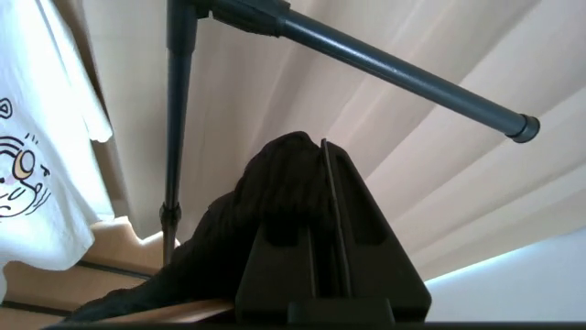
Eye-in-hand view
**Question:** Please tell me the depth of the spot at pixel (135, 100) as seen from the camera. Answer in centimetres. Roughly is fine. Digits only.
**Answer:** 62

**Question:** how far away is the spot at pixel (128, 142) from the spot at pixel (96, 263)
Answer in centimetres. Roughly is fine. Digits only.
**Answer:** 57

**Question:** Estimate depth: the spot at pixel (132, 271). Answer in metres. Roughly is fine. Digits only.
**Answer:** 1.05

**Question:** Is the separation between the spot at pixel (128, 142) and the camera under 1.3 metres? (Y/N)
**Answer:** Y.

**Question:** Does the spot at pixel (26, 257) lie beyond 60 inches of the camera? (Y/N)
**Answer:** N.

